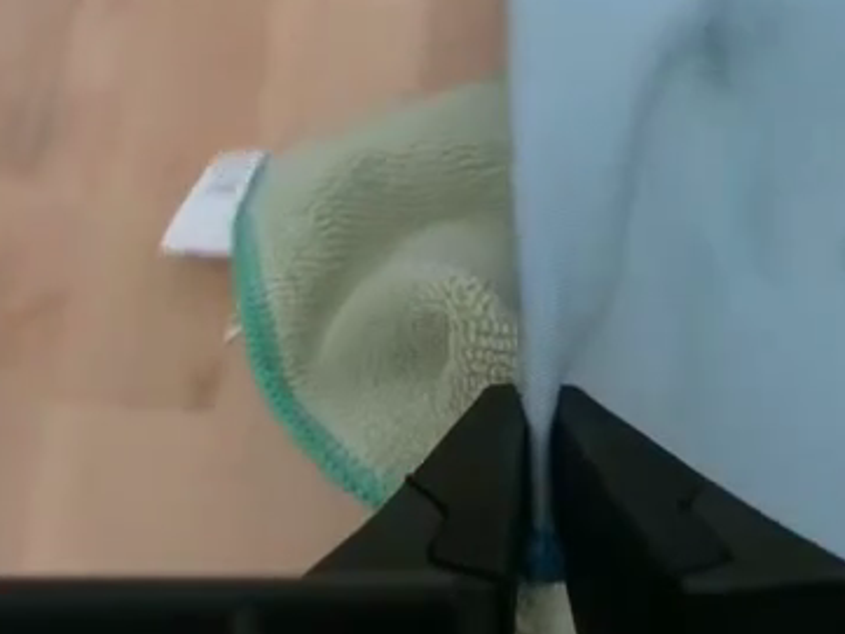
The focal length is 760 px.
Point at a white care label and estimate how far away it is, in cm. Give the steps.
Location: (197, 237)
Edges: (193, 254), (229, 153)
Size in the image = √((229 − 193)² + (254 − 153)²) = 107 px
Actual size ≈ 3.1 cm
Distance from the camera = focal length × actual size ÷ size in the image = 760 × 3.1 ÷ 107 = 22.0 cm
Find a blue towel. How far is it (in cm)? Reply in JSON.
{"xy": [759, 3], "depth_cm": 21.5}
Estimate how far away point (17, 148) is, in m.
0.22
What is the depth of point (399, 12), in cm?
22.6
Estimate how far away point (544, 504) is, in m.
0.10
